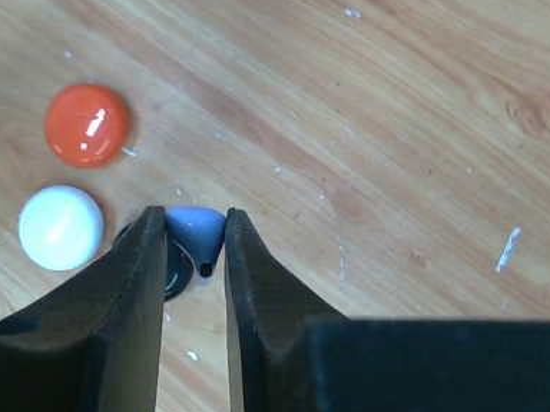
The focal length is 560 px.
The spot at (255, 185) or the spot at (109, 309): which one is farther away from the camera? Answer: The spot at (255, 185).
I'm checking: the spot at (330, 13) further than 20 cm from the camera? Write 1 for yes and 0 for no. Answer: 1
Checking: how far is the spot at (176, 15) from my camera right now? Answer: 31.4 cm.
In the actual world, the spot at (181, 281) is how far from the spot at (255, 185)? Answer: 6.8 cm.
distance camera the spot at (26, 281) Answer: 33.3 cm.
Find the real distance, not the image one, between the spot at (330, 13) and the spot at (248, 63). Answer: 5.4 cm.
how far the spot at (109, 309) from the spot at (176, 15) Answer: 26.8 cm.
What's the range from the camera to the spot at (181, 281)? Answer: 31.1 cm.
